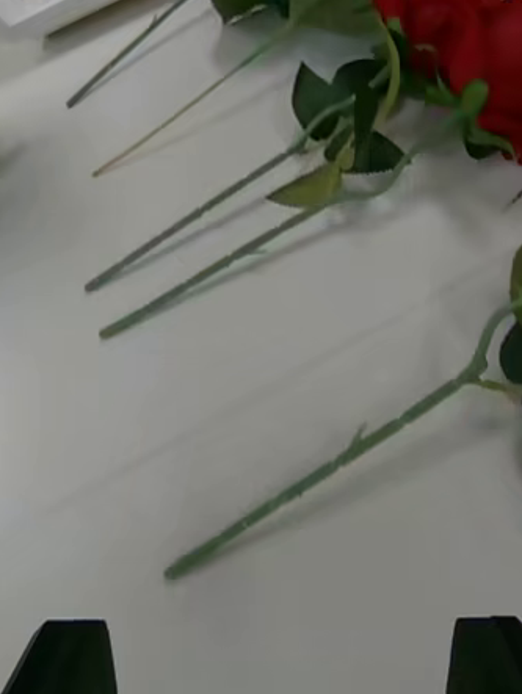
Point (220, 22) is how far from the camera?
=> Approx. 543 mm.
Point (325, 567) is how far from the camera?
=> Approx. 270 mm.
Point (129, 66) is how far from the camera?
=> Approx. 558 mm.
